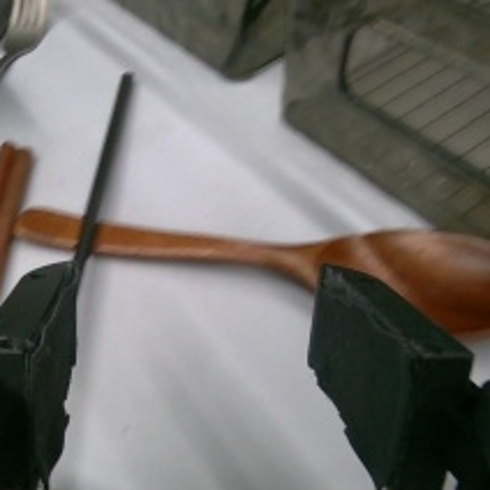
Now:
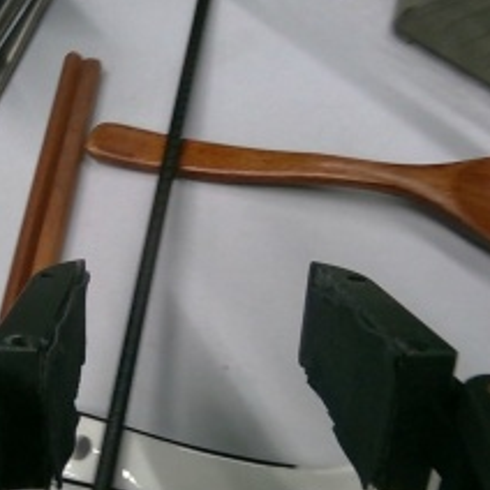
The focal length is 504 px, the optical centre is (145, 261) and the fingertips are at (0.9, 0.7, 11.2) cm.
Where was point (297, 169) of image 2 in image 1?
[193, 247]
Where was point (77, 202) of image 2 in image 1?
[6, 279]
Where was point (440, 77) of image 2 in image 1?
[319, 160]
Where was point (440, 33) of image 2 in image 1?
[317, 124]
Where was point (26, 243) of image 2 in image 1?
out of view
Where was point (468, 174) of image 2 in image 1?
[330, 251]
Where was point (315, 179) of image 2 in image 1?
[208, 256]
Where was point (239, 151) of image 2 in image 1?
[146, 231]
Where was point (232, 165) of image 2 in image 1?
[140, 243]
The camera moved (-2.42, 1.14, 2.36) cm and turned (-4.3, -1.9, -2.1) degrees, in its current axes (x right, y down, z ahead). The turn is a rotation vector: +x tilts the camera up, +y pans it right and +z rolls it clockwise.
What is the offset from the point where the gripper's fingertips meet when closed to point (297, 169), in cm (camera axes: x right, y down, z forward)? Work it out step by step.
Match in image 1: (193, 247)
Lens distortion: small
Corrected for the turn = (193, 247) rotated by (4.3, 1.9, 2.1) degrees = (211, 211)
Shift in x = 211 - 297 = -86 px
Pixels from centre = 211 - 145 = 66 px
Depth = (focal length × move right - pixels from centre × move ahead) / shift = (504 × (-2.42) - 66 × 2.36) / (-86) = (-1219.68 - 155.76) / (-86) = -1375.44 / (-86) = 16.0 cm
Right of the camera = (x - centre x) × depth / focal length = (297 - 145) × 16.0 / 504 = 4.8 cm
Down from the camera = (y - centre y) × depth / focal length = (169 - 261) × 16.0 / 504 = -2.9 cm
Offset = (right, down, depth) - fingertips = (4.8, -2.9, 16.0) - (0.9, 0.7, 11.2) = (3.9, -3.6, 4.8) cm
If I closed now, would that point be between the fingertips? no
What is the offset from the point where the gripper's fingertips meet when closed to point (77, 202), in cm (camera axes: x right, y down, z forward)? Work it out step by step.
Match in image 1: (6, 279)
Lens distortion: small
Corrected for the turn = (6, 279) rotated by (4.3, 1.9, 2.1) degrees = (24, 236)
Shift in x = 24 - 77 = -53 px
Pixels from centre = 24 - 145 = -121 px
Depth = (focal length × move right - pixels from centre × move ahead) / shift = (504 × (-2.42) - (-121) × 2.36) / (-53) = (-1219.68 - (-285.56)) / (-53) = -934.12 / (-53) = 17.6 cm
Right of the camera = (x - centre x) × depth / focal length = (77 - 145) × 17.6 / 504 = -2.4 cm
Down from the camera = (y - centre y) × depth / focal length = (202 - 261) × 17.6 / 504 = -2.1 cm
Offset = (right, down, depth) - fingertips = (-2.4, -2.1, 17.6) - (0.9, 0.7, 11.2) = (-3.3, -2.8, 6.4) cm
If I closed now, would that point be between the fingertips? no
